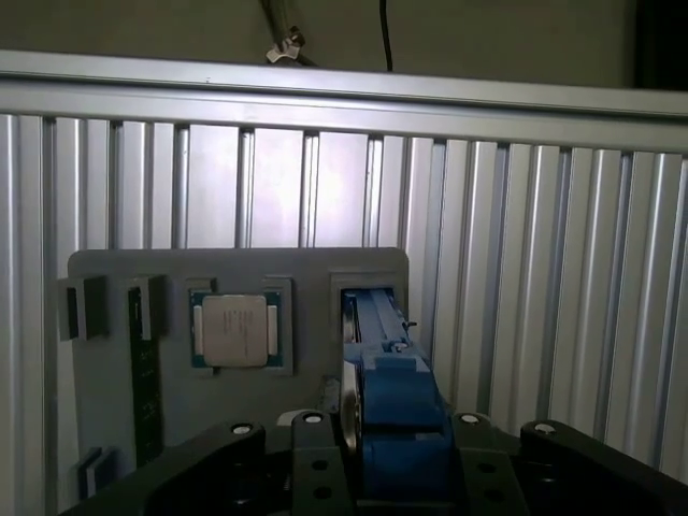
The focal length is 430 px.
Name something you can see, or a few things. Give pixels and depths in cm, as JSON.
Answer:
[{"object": "small square silver chip", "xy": [234, 330], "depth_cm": 24.5}, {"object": "disk", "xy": [392, 414], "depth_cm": 10.8}]

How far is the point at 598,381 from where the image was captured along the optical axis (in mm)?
278

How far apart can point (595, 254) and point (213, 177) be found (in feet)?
0.806

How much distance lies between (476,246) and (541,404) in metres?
0.114

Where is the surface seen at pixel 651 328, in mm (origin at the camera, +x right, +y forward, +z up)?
(202, 276, -43)

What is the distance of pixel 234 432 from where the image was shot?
103 mm

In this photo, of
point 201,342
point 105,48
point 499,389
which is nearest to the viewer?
point 201,342

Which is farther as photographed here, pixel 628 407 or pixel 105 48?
pixel 105 48

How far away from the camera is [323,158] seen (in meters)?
0.259

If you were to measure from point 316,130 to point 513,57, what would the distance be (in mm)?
869

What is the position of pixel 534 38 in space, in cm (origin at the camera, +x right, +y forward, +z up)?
(42.4, 93.8, 50.2)

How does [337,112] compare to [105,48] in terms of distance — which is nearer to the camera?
[337,112]

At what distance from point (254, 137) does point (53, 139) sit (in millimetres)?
122

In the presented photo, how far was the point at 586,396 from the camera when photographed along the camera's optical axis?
0.278 meters

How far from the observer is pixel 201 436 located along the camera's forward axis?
101 millimetres

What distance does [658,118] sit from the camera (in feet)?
0.873

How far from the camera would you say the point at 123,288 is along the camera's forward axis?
231 millimetres

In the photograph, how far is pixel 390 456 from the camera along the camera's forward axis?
4.04 inches
